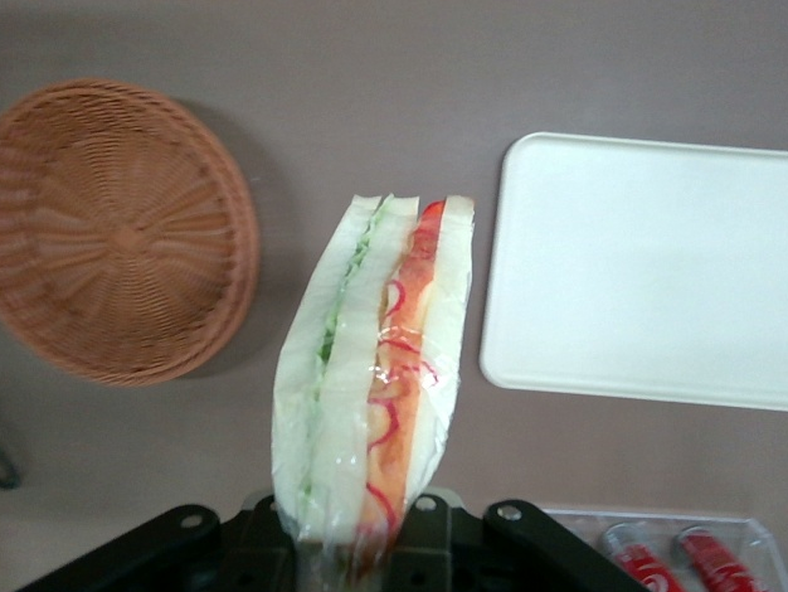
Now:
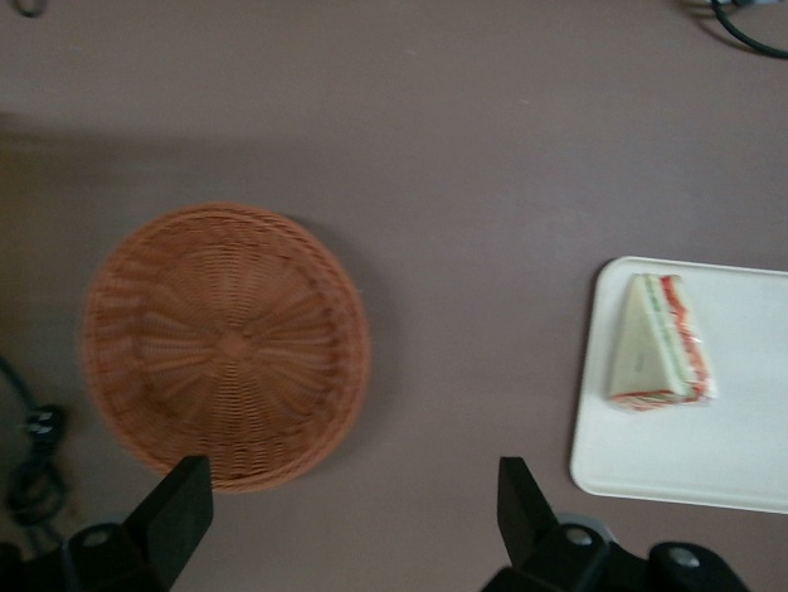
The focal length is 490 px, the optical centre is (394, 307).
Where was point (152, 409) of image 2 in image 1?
[54, 307]
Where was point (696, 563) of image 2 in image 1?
on the gripper
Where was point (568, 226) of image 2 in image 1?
[472, 100]
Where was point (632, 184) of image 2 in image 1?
[541, 51]
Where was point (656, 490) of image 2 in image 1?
[569, 381]
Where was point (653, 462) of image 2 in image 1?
[567, 353]
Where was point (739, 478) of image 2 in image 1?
[654, 366]
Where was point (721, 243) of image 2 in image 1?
[639, 115]
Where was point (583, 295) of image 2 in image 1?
[491, 177]
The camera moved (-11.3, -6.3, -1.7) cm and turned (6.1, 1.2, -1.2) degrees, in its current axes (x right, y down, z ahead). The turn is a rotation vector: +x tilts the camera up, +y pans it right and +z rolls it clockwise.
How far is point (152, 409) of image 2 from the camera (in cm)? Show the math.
In image 1: (54, 307)
Lens distortion: small
With the camera's turn undone = (54, 307) rotated by (-6.1, -1.2, 1.2) degrees = (36, 352)
Shift in x = 36 − 152 = -116 px
Pixels from centre = 36 − 394 = -358 px
Depth = (focal length × move right − pixels from centre × move ahead) ÷ shift = (490 × (-11.3) − (-358) × (-1.7)) ÷ (-116) = (-5537 − 608.6) ÷ (-116) = -6145.6 ÷ (-116) = 53.0 cm
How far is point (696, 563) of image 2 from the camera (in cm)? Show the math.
In image 1: it moves with the camera, so can't triangulate
Depth by eye ≈ 9.3 cm
